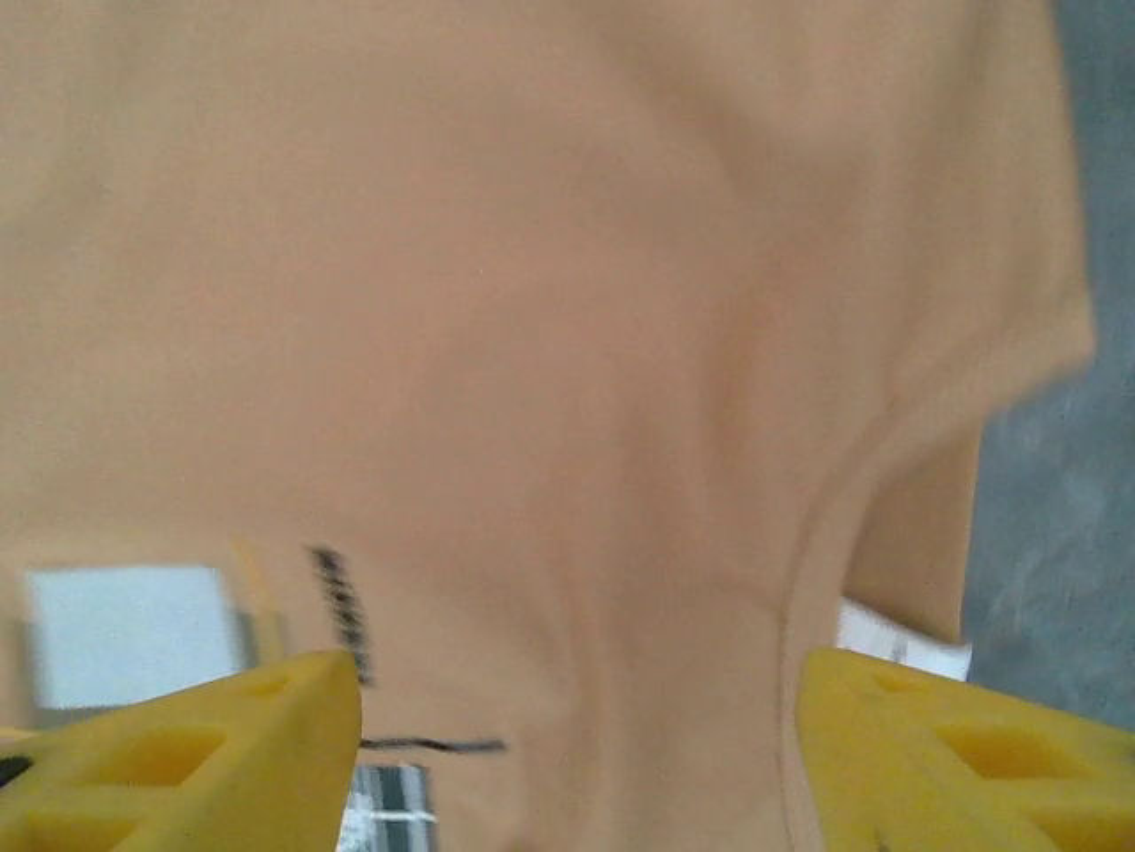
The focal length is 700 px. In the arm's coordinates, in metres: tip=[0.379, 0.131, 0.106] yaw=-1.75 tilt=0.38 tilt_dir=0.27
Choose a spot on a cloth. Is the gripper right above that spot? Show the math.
Cloth: at (545, 323)
Where the gripper would land: (634, 522)
Offset right in the picture ≈ -0.022 m
Offset up in the picture ≈ 0.050 m
Picture right, in the arm's axes = (cos(yaw), sin(yaw)) = (cos(-1.75), sin(-1.75)) = (-0.178, -0.984)
Picture up, in the arm's axes = (-sin(yaw), cos(yaw)) = (0.984, -0.178)
Move = offset right × picture right + offset up × picture up = -0.022 × (-0.178, -0.984) + 0.050 × (0.984, -0.178) = (0.053, 0.013) m
Goal = tip + move = (0.379, 0.131) + (0.053, 0.013) = (0.432, 0.144) m
Length of the move = √(0.053² + 0.013²) = 0.055 m
Lined up (within 0.02 m)? 0.055 ≥ 0.02, so no
